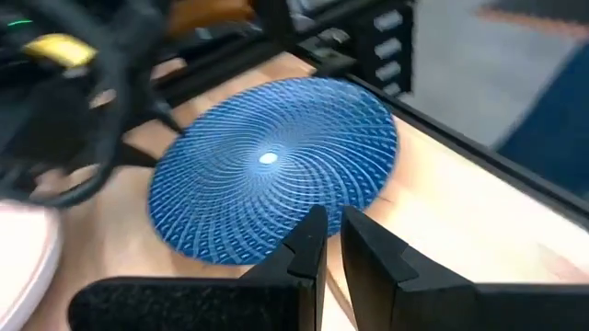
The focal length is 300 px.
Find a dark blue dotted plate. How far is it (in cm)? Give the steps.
Location: (289, 150)
Edges: (150, 214), (393, 124)
Apparent size = √((393 − 150)² + (214 − 124)²) = 259 px
True size ≈ 21.1 cm
Depth = focal length × true size / apparent size = 300 × 21.1 / 259 = 24.4 cm
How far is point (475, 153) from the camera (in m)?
0.22
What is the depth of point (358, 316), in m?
0.08
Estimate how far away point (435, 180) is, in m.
0.21
